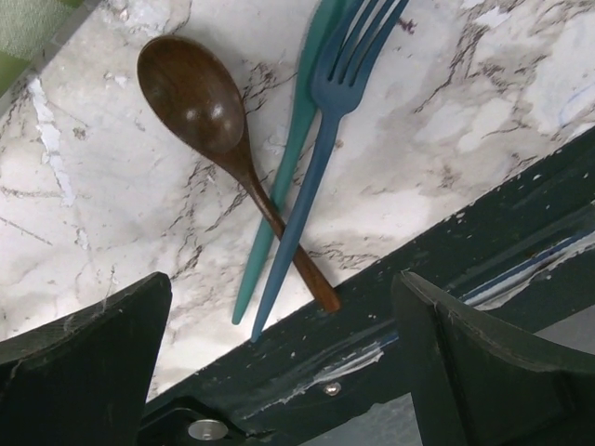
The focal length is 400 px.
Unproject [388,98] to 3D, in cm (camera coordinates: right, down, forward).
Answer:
(3.8, -5.2, 16.9)

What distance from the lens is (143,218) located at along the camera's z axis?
19.7cm

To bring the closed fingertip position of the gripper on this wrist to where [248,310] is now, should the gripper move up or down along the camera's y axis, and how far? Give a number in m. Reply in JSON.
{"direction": "down", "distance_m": 0.031}

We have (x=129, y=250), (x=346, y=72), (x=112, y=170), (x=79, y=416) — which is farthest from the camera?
(x=129, y=250)

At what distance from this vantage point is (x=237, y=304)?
0.750 feet

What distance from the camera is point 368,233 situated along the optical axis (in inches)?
8.27

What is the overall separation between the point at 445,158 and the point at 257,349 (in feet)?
0.547

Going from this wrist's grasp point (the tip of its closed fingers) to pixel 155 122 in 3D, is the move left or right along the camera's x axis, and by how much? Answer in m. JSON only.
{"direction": "left", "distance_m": 0.054}

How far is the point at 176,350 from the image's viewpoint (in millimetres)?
257

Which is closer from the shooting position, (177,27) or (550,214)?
(177,27)

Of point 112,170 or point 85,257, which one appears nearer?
point 112,170

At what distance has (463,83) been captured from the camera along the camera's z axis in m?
0.166

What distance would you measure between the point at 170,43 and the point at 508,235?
18.9cm

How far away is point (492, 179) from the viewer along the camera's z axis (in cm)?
19.4

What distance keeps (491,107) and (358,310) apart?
13.5cm

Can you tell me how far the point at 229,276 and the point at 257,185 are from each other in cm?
6.7

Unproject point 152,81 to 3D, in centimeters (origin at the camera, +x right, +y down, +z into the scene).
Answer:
(-5.1, -5.0, 14.2)

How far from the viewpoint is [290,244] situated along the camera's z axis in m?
0.188

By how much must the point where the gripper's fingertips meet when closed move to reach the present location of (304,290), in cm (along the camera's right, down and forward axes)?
(0.9, 1.8, 8.3)

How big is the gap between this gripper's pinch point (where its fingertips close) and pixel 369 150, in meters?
0.073

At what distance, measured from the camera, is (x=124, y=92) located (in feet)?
0.530

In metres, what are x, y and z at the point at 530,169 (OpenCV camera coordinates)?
(0.114, -0.026, 0.194)

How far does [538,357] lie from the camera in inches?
2.70

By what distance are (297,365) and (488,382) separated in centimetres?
21.5

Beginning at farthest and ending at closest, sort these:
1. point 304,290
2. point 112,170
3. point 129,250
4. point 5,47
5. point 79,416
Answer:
point 304,290, point 129,250, point 112,170, point 5,47, point 79,416

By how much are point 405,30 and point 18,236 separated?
0.202 metres

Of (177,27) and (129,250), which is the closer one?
(177,27)
